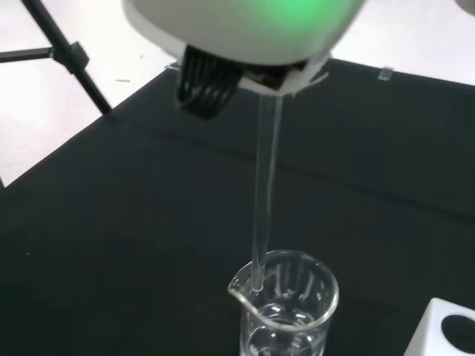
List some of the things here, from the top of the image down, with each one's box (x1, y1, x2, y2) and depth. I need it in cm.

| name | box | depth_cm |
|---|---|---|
| black tripod | [0, 0, 111, 114] | 65.3 |
| glass beaker | [228, 251, 339, 356] | 35.4 |
| white block with hole | [404, 298, 475, 356] | 29.8 |

